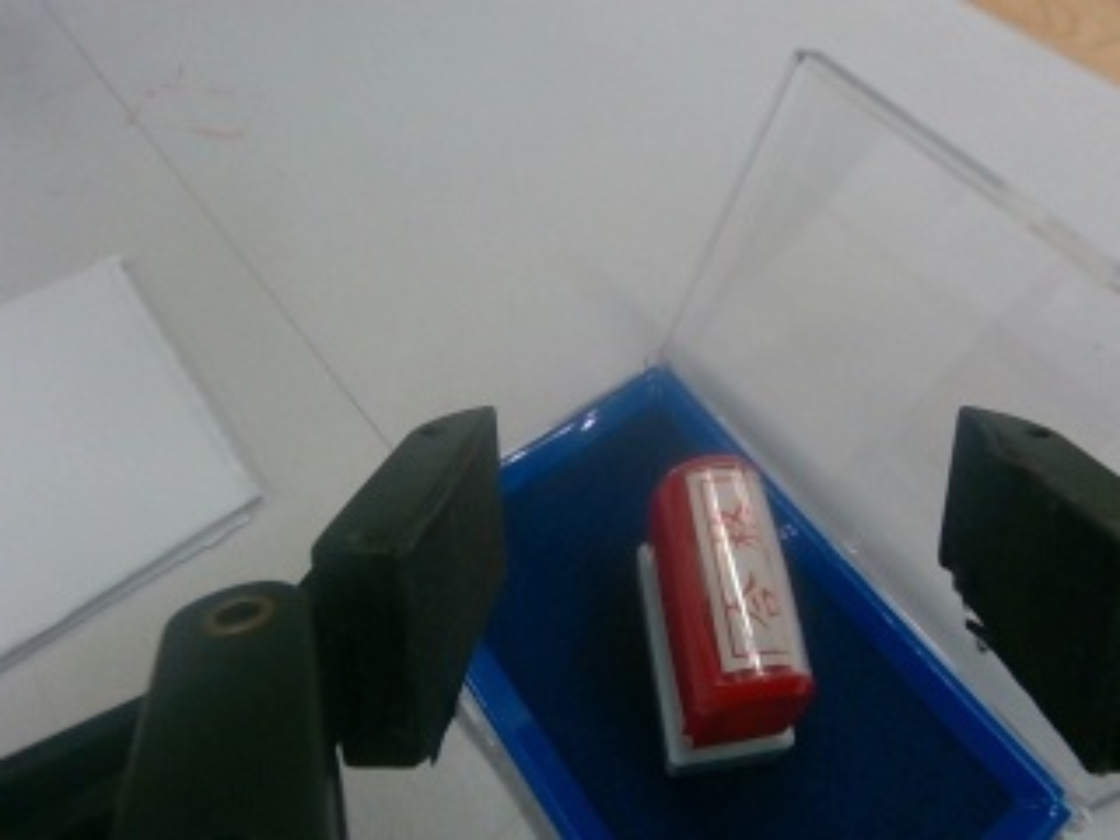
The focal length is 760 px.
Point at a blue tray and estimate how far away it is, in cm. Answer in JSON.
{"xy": [901, 764], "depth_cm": 15.1}
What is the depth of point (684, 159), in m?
0.267
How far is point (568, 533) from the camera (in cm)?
17.5
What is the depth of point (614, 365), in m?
0.219
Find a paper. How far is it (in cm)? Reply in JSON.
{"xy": [82, 481], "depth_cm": 19.2}
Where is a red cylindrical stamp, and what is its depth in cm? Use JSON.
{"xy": [743, 673], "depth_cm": 12.6}
